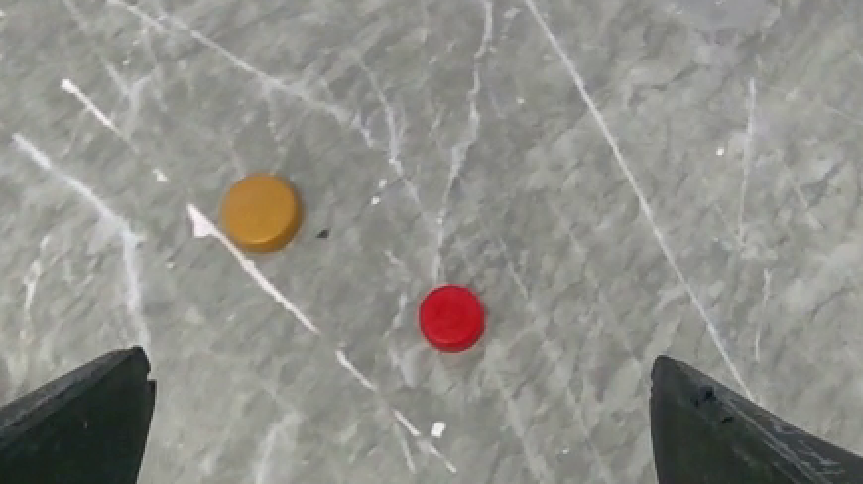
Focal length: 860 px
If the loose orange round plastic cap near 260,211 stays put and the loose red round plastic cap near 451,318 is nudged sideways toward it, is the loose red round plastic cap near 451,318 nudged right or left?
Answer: left
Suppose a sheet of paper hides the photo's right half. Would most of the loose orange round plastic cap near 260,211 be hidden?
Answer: no
